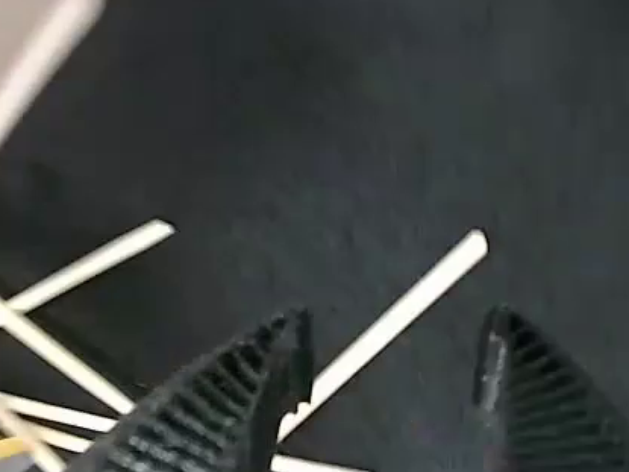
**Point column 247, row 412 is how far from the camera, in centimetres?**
Depth: 10.4 centimeters.

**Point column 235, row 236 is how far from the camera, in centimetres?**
Depth: 27.0 centimeters.

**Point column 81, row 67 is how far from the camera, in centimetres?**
Depth: 27.5 centimeters.

